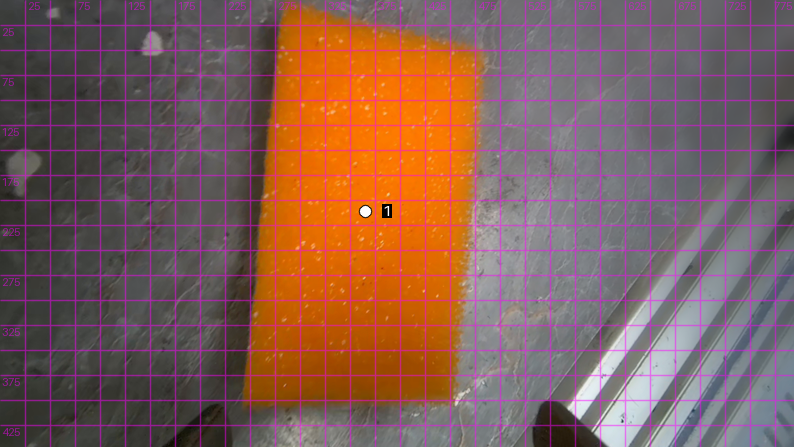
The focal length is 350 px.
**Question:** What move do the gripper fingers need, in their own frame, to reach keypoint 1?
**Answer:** 0.2 inches left, 1.6 inches up, 1.6 inches forward

